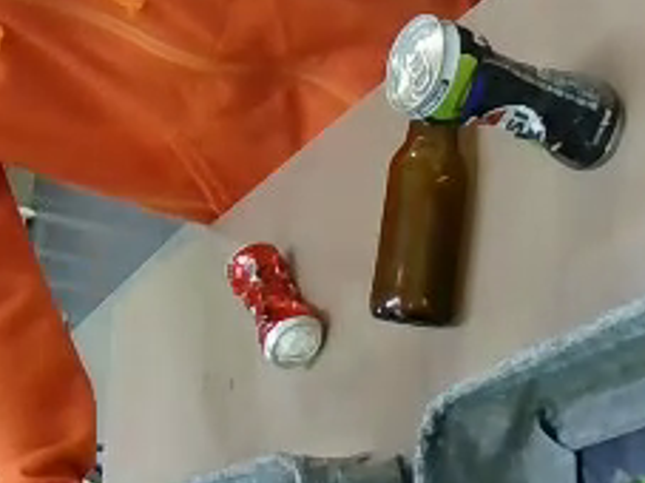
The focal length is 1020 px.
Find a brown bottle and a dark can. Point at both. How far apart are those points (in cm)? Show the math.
Brown bottle: pixel (416, 288), depth ≈ 66.3 cm
Dark can: pixel (447, 75), depth ≈ 51.8 cm
Difference across the image ≈ 11.9 cm
Depth difference = 66.3 - 51.8 = 14.5 cm
Total distance = sqrt(difference across the image^2 + depth difference^2) = sqrt(11.9^2 + 14.5^2) = 18.8 cm
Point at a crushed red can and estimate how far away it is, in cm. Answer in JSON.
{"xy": [288, 325], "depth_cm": 81.4}
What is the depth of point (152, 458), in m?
1.103
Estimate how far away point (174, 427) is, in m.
1.060
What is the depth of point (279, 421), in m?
0.860
